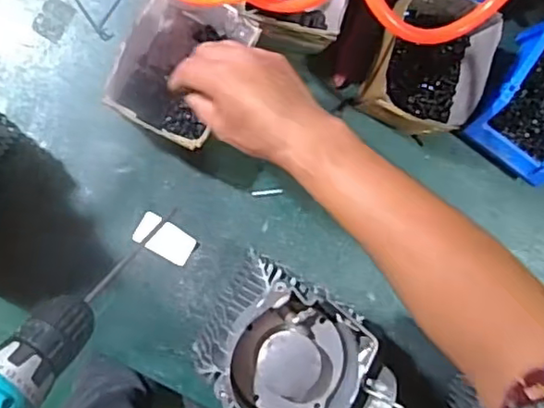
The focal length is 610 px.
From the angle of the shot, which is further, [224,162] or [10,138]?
[224,162]

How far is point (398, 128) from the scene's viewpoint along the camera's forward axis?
0.679m

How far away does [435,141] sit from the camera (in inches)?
28.96

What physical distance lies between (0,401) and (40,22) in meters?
0.450

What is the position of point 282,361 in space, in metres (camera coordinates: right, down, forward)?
(0.009, 0.128, 0.508)

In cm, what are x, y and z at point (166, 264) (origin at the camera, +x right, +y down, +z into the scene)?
(-12.1, 6.7, 70.2)

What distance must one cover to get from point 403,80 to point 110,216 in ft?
1.206

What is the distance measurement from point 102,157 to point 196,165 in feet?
0.344

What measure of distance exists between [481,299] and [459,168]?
15.04 inches

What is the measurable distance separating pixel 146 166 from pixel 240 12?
20.9 centimetres

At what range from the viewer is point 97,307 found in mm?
689

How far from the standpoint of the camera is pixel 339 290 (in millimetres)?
723

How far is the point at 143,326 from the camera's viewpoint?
2.270 feet

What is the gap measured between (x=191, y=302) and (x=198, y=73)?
28.8cm

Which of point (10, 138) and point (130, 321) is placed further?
point (130, 321)

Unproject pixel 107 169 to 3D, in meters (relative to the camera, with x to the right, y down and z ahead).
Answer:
(-0.183, -0.039, 0.678)

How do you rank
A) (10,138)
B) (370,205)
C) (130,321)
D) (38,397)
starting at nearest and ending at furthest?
(38,397) < (370,205) < (10,138) < (130,321)

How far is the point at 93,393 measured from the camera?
1.087 meters

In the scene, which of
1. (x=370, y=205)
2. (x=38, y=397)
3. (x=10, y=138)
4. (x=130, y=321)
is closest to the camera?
(x=38, y=397)

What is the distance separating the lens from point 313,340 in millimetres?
528

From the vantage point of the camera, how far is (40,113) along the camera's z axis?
669mm

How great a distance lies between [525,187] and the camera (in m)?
0.737
